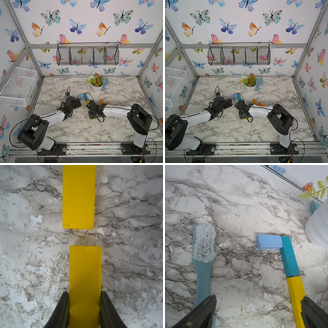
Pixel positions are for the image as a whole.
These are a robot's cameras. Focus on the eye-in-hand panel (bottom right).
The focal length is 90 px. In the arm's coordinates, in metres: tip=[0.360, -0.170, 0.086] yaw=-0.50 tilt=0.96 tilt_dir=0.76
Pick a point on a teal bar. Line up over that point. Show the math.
Teal bar: pixel (290, 263)
Spot straight below the gripper: (239, 296)
Offset right in the image ≈ 0.106 m
Offset up in the image ≈ 0.061 m
Image right, in the arm's axes = (cos(yaw), sin(yaw)) = (cos(-0.50), sin(-0.50)) = (0.878, -0.479)
Image up, in the arm's axes = (-sin(yaw), cos(yaw)) = (0.479, 0.878)
Move = offset right × image right + offset up × image up = 0.106 × (0.878, -0.479) + 0.061 × (0.479, 0.878) = (0.122, 0.003) m
Goal = tip + move = (0.360, -0.170) + (0.122, 0.003) = (0.482, -0.167) m
Distance to move = √(0.122² + 0.003²) = 0.122 m
Lined up before the move (within 0.02 m)? 0.122 ≥ 0.02, so no
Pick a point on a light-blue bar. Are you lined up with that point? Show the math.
Light-blue bar: pixel (268, 241)
Spot straight below the gripper: (239, 296)
Offset right in the image ≈ 0.053 m
Offset up in the image ≈ 0.104 m
Image right, in the arm's axes = (cos(yaw), sin(yaw)) = (cos(-0.50), sin(-0.50)) = (0.878, -0.479)
Image up, in the arm's axes = (-sin(yaw), cos(yaw)) = (0.479, 0.878)
Move = offset right × image right + offset up × image up = 0.053 × (0.878, -0.479) + 0.104 × (0.479, 0.878) = (0.096, 0.066) m
Goal = tip + move = (0.360, -0.170) + (0.096, 0.066) = (0.456, -0.104) m
Distance to move = √(0.096² + 0.066²) = 0.116 m
Lined up (within 0.02 m)? 0.116 ≥ 0.02, so no
